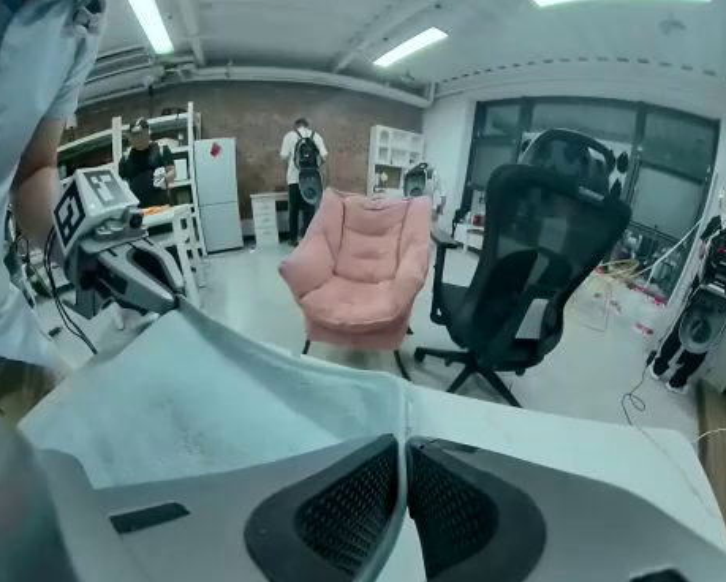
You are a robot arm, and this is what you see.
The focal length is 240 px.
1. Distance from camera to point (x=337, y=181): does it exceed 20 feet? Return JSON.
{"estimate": false}
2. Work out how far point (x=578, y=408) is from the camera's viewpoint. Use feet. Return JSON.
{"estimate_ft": 2.9}
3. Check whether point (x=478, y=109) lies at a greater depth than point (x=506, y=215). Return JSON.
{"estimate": true}
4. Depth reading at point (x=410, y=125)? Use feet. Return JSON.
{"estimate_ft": 13.3}
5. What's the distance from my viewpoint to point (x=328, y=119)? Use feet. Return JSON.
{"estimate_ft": 11.6}
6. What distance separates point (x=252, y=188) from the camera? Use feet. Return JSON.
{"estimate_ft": 11.4}
